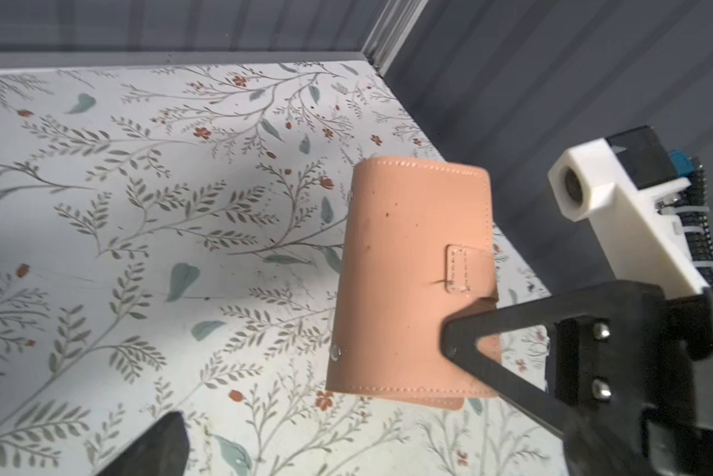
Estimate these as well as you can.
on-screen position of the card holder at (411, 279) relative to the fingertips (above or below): Above.
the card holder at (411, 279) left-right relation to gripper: Right.
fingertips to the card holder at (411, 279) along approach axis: 8 cm.
